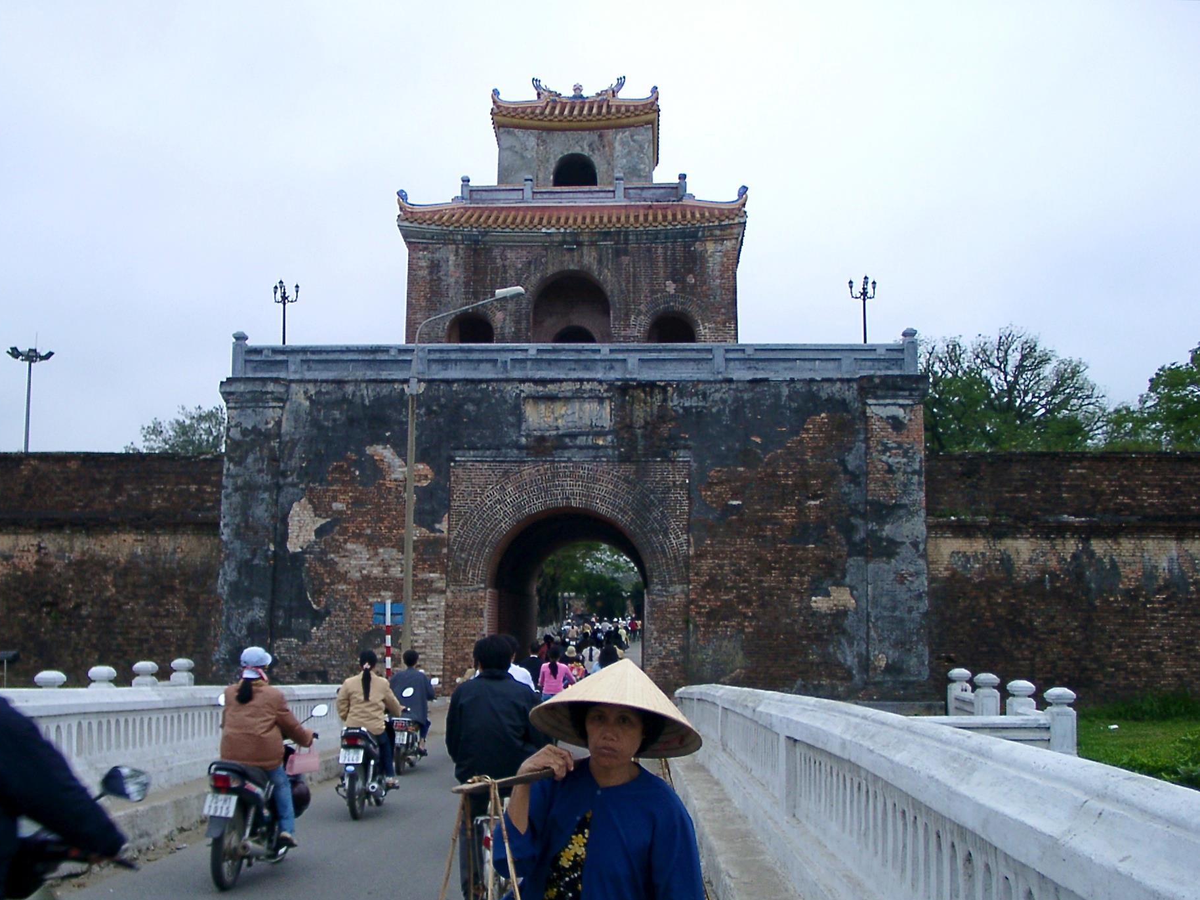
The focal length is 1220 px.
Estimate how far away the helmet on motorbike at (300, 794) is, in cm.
790.2
